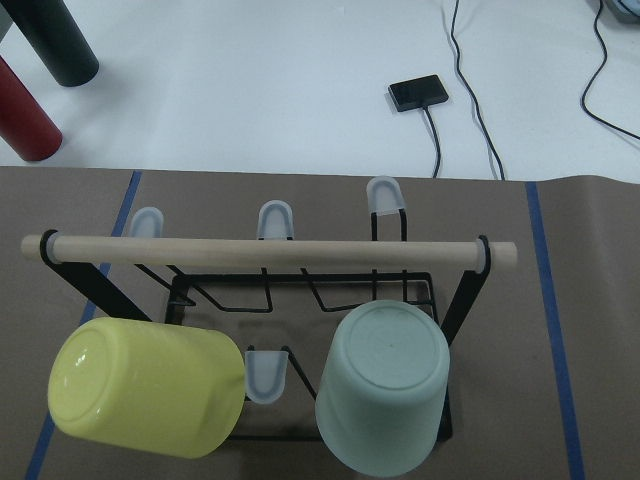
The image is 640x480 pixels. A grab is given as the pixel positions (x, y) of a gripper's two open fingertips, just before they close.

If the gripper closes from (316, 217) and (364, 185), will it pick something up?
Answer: No

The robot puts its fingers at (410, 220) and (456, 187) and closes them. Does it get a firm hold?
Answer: No

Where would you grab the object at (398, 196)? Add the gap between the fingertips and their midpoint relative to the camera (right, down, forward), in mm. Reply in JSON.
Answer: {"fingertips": [[349, 216], [421, 223]], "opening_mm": 46, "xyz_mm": [41, -14, 295]}

